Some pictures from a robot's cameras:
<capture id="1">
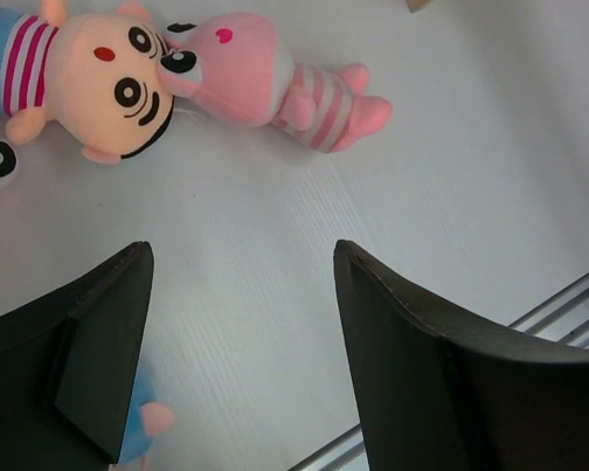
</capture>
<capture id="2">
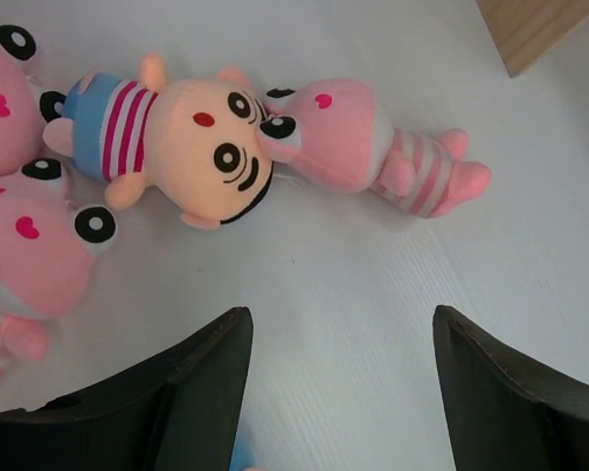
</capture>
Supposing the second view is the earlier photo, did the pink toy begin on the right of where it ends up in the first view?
Yes
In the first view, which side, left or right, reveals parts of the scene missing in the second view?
Right
